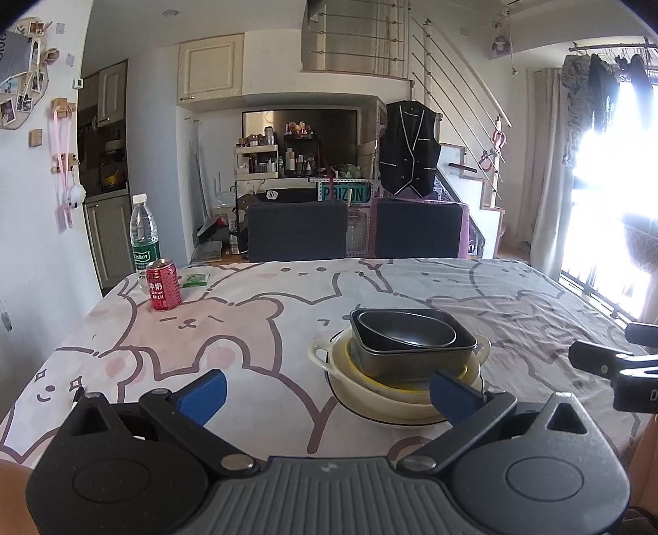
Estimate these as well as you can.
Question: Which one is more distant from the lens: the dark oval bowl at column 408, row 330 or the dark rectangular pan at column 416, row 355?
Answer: Of the pair the dark oval bowl at column 408, row 330 and the dark rectangular pan at column 416, row 355, the one farther out is the dark oval bowl.

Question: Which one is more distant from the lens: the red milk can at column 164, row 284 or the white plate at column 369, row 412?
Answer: Of the pair the red milk can at column 164, row 284 and the white plate at column 369, row 412, the one farther out is the red milk can.

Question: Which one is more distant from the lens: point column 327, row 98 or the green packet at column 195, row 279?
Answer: Of the pair point column 327, row 98 and the green packet at column 195, row 279, the one farther out is point column 327, row 98.

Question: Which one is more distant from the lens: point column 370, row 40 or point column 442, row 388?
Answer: Of the pair point column 370, row 40 and point column 442, row 388, the one farther out is point column 370, row 40.

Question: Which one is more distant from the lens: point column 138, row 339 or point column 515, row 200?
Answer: Of the pair point column 138, row 339 and point column 515, row 200, the one farther out is point column 515, row 200.

